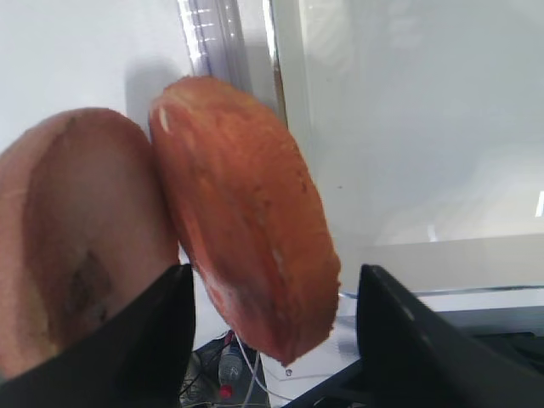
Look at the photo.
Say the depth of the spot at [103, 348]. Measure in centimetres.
It's roughly 7.6 centimetres from the lens.
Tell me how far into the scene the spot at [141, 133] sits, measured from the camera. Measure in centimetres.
It's about 15.5 centimetres away.
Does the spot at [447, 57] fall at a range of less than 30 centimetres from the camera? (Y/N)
Y.
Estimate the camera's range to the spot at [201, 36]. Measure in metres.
Around 0.158 metres.
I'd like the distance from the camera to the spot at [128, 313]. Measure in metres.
Roughly 0.089 metres from the viewpoint.
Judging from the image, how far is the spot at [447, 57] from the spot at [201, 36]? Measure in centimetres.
About 9.2 centimetres, straight-line.
